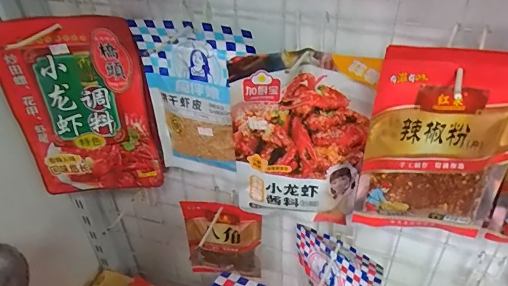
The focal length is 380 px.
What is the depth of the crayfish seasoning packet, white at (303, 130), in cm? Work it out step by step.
Edge pixels: (302, 64), (303, 211)
Physical size ≈ 17.8 cm
Size in the image = √((303 - 302)² + (211 - 64)²) = 147 px
Depth = focal length × physical size / size in the image = 380 × 17.8 / 147 = 46.0 cm
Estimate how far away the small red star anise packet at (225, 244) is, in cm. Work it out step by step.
Edge pixels: (187, 237), (261, 237)
Physical size ≈ 12.3 cm
Size in the image = 261 - 187 = 74 px
Depth = focal length × physical size / size in the image = 380 × 12.3 / 74 = 63.2 cm
